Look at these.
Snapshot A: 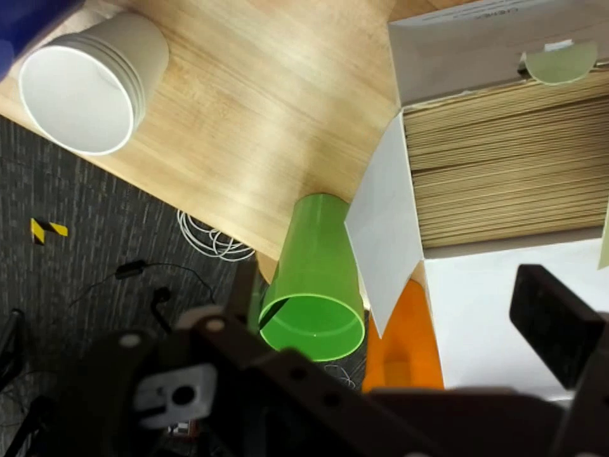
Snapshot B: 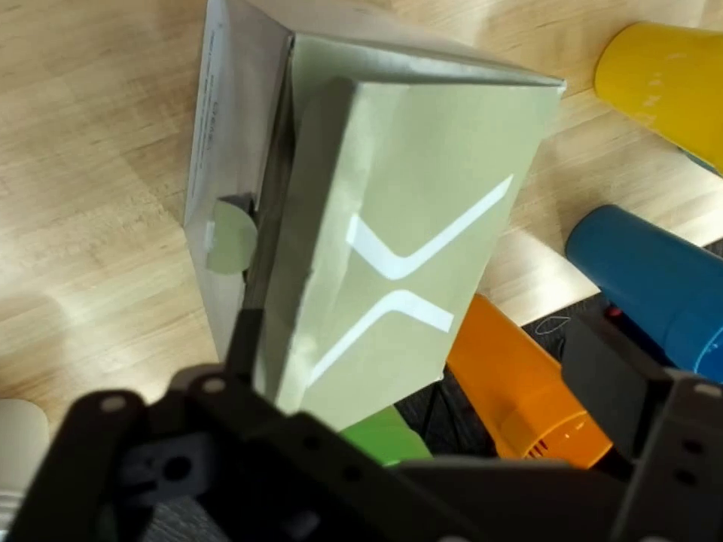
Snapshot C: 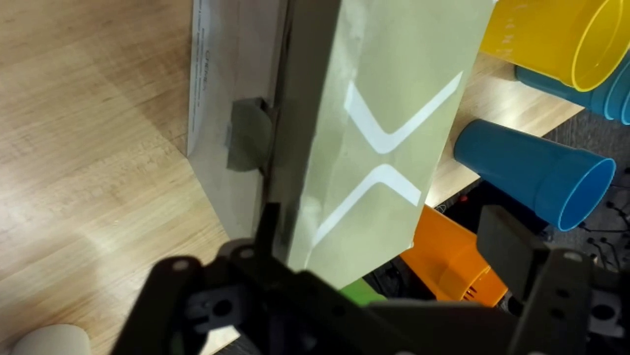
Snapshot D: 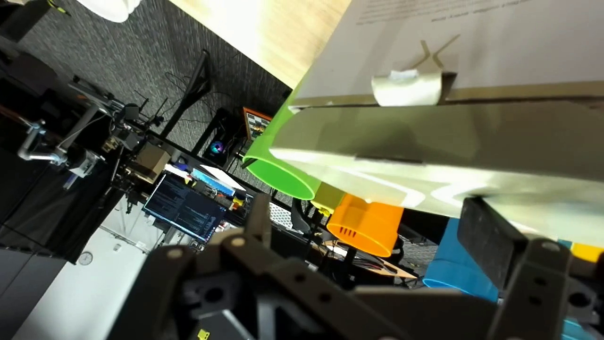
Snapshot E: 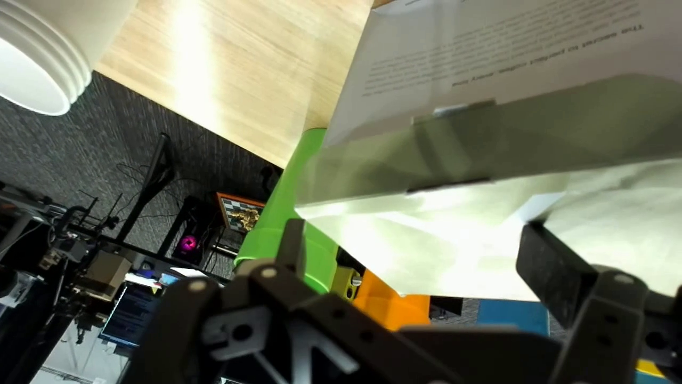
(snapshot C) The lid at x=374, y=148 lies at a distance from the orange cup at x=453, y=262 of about 25.7 centimeters.
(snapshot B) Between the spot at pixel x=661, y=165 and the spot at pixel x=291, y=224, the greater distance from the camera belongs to the spot at pixel x=661, y=165.
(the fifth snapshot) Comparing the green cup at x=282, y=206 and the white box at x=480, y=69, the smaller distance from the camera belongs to the white box.
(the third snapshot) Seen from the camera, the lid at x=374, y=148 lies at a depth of 15.8 centimeters.
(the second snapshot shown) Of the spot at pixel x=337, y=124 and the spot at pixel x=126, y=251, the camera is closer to the spot at pixel x=337, y=124.
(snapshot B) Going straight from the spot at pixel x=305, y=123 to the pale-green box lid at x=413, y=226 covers 5.8 centimeters.
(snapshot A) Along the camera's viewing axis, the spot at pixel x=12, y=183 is 174.1 centimeters out.
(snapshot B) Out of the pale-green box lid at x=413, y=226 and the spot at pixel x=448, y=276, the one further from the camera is the spot at pixel x=448, y=276.
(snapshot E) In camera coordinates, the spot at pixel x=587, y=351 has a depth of 7.8 centimeters.
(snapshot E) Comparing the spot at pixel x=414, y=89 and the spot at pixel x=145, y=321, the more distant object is the spot at pixel x=145, y=321.
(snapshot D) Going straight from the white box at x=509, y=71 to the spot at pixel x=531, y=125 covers 2.6 centimeters.
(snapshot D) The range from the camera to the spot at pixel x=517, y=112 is 12.5 centimeters.
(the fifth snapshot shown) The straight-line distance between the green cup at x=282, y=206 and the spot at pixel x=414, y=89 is 17.9 centimeters.
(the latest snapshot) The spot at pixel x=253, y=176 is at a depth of 243.4 centimeters.
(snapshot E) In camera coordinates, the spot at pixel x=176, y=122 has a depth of 218.6 centimeters.
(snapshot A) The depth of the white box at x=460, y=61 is 27.7 centimeters.
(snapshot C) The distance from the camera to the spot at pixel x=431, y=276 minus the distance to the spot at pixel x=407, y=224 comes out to 15.7 centimeters.
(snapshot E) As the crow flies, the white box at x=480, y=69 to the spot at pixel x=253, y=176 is 234.1 centimeters.
